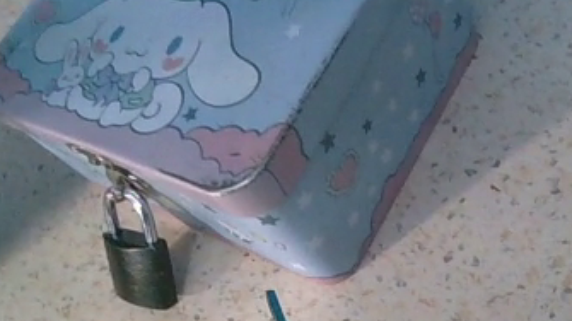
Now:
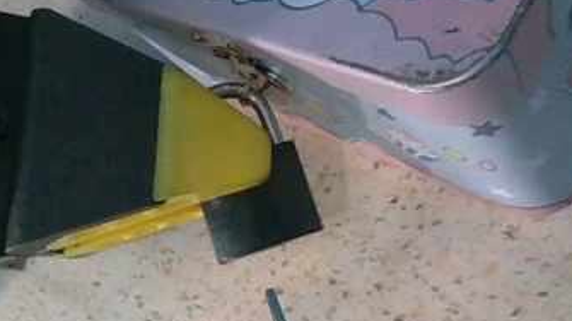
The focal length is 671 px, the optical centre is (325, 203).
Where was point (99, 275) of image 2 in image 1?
[6, 320]
